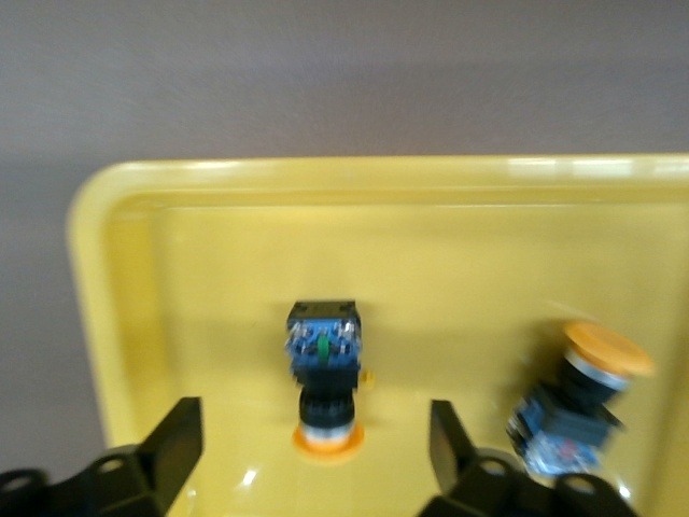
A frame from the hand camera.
| farther from viewpoint the surface at 662,448 vs the yellow-capped button near 325,377 | The surface at 662,448. |
| farther from viewpoint the surface at 216,165 vs the surface at 111,396 | The surface at 111,396. |
| 3D dist the surface at 643,56 to the yellow-capped button near 325,377 | 21.1 cm. |
| the surface at 281,237 distance from viewpoint | 21.6 cm. |
| measured depth of the surface at 404,337 | 22.9 cm. |
| line length the surface at 111,396 to the surface at 216,165 | 13.4 cm. |
| sensor-to-surface at 581,453 distance | 21.2 cm. |
| the surface at 643,56 depth from viewpoint | 19.1 cm. |
